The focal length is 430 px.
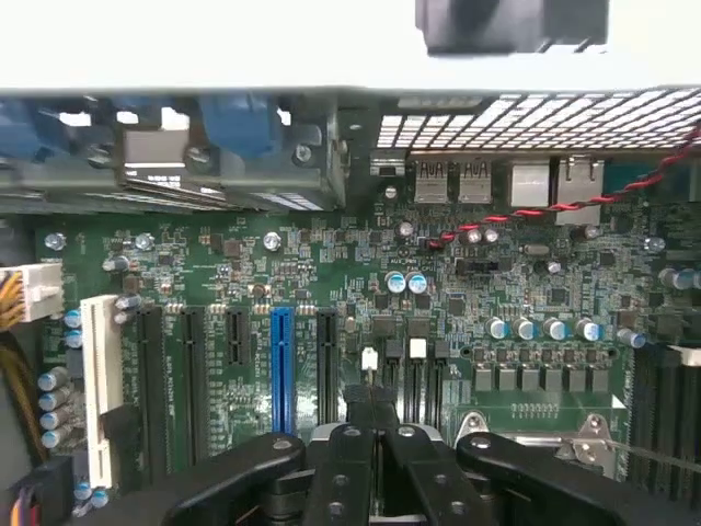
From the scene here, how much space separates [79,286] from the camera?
0.20m

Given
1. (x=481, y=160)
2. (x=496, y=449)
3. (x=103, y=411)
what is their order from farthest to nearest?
(x=103, y=411), (x=481, y=160), (x=496, y=449)

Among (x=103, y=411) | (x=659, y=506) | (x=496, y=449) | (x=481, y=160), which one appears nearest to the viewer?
(x=659, y=506)

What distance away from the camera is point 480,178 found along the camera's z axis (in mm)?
175

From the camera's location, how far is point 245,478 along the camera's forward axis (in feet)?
0.29

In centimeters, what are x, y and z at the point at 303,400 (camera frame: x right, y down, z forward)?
(-2.1, 6.2, 20.1)

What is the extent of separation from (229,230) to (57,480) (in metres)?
0.14

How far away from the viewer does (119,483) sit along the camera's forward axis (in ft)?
0.63

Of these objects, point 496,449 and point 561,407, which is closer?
point 496,449

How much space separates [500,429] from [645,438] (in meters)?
0.07

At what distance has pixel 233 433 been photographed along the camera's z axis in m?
0.20

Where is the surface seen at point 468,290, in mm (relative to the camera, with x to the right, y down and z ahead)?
(54, 10, 195)

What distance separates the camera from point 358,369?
0.650ft

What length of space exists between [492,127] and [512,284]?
3.65 inches

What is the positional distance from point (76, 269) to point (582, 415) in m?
0.24

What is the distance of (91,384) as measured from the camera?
7.38 inches

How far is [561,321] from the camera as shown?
0.617 ft

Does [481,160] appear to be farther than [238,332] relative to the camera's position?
No

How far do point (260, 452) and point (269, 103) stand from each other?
7.4 cm

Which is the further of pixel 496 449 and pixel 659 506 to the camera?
pixel 496 449

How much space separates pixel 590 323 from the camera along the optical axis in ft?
0.61

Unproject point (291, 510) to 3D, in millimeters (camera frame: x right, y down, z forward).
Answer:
(-13, 54, 95)
